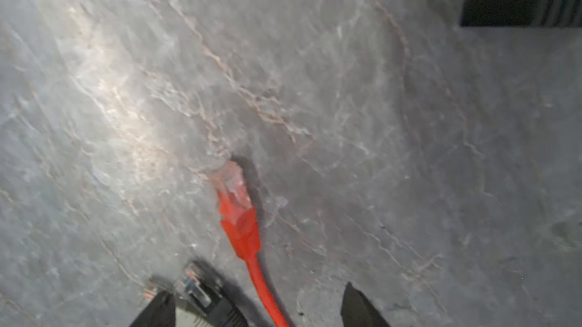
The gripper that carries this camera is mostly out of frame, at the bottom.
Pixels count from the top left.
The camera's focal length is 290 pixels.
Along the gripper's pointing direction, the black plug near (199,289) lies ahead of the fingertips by 3 centimeters.
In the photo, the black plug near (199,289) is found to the left of the gripper.
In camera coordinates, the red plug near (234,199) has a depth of 12 centimeters.
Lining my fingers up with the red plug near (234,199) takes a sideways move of 1 centimeter left.
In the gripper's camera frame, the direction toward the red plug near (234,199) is up.
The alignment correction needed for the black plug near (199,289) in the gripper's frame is 3 centimeters left and 3 centimeters down.
